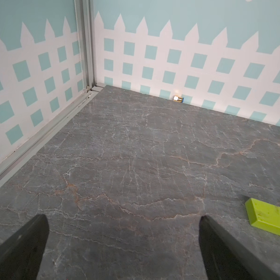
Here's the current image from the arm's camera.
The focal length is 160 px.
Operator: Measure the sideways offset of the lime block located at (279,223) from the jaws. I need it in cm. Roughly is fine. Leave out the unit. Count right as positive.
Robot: 19
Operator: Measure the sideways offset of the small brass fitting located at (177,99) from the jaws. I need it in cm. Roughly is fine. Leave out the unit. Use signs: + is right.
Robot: 16
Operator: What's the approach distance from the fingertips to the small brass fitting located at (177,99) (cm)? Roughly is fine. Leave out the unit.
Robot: 37
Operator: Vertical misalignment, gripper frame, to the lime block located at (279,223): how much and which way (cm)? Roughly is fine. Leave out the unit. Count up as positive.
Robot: -8
